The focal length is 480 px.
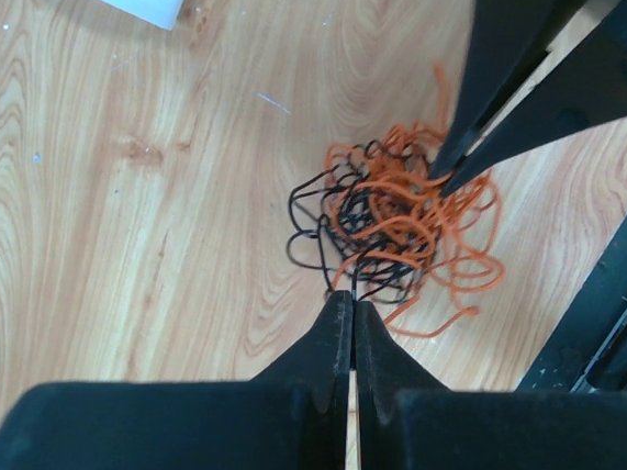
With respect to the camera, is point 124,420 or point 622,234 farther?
point 622,234

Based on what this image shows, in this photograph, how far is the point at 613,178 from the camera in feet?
0.808

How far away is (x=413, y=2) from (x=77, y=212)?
0.851ft

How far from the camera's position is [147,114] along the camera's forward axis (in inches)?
12.28

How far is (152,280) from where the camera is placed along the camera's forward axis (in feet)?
1.117

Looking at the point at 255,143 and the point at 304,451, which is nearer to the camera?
the point at 304,451

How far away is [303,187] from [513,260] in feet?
0.440

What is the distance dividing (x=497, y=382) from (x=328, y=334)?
0.752ft

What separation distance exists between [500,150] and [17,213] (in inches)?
13.52

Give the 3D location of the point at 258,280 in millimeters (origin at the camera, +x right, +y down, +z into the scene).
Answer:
(-36, 30, 319)

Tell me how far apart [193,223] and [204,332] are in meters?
0.078

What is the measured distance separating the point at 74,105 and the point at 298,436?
34.2 centimetres

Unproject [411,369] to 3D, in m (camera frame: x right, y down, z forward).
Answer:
(0.018, 0.025, 0.086)

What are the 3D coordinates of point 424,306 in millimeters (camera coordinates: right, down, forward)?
(70, 45, 293)

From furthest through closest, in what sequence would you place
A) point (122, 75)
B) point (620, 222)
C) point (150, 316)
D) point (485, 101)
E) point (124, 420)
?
1. point (150, 316)
2. point (122, 75)
3. point (620, 222)
4. point (485, 101)
5. point (124, 420)

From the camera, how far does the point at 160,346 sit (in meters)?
0.352

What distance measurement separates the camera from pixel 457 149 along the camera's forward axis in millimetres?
158

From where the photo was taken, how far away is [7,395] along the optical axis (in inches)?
15.90

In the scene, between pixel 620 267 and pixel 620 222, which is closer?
pixel 620 222

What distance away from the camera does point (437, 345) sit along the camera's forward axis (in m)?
0.296

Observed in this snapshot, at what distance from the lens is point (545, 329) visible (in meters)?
0.275

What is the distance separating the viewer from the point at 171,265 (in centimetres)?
33.4

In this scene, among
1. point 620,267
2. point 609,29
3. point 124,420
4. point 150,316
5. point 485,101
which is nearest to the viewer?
point 124,420
